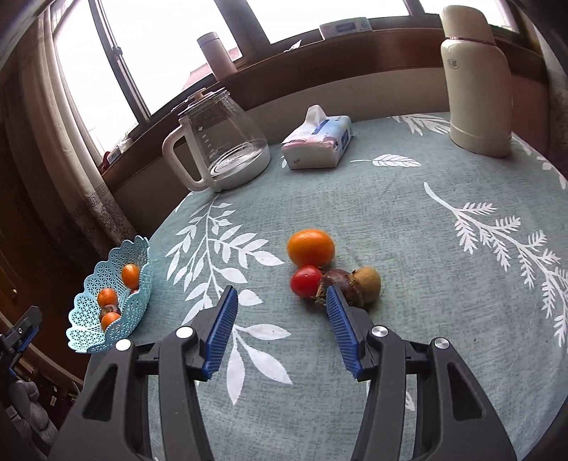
extra depth of pixel [137, 215] over pixel [156, 302]:
61.9 cm.
camera-to-pixel [150, 322] distance:
23.0 cm.
deeper object, pixel [156, 211] vs pixel [452, 134]:
Pixel [156, 211].
sensor-to-pixel [138, 199] distance:
80.9 cm.
distance between pixel [156, 211] and pixel [156, 302]:
71.7 cm.
depth to pixel [405, 188]:
22.4 cm.
